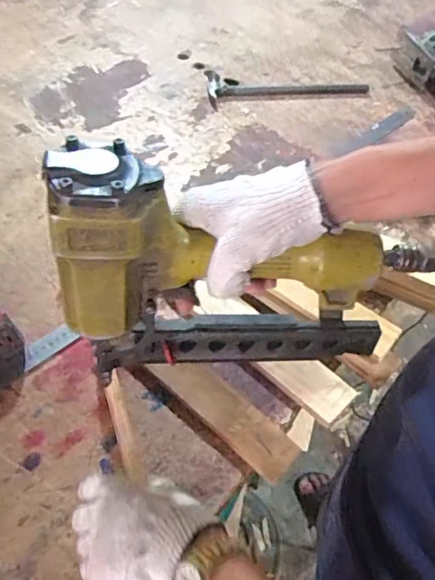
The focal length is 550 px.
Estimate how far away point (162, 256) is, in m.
0.409
